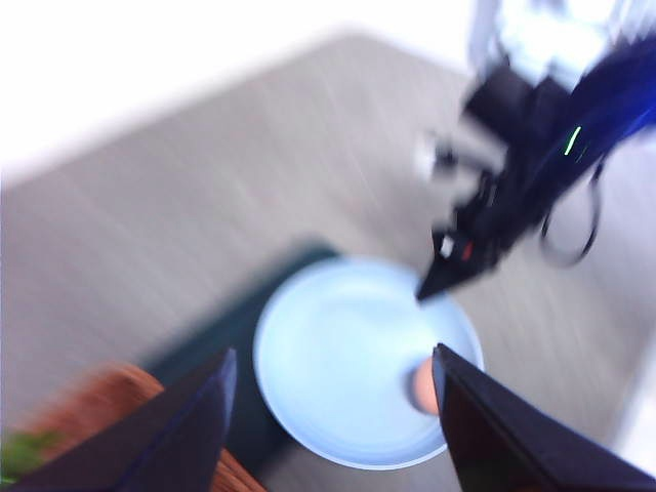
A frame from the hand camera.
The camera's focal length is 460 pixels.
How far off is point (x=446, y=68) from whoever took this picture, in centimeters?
approx. 91.1 cm
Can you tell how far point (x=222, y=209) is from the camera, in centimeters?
approx. 62.2 cm
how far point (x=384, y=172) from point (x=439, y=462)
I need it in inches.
approx. 16.1 in
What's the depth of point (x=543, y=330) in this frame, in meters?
approx. 0.521 m
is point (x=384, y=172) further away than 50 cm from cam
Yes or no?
yes
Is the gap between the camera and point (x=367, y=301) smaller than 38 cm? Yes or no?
no
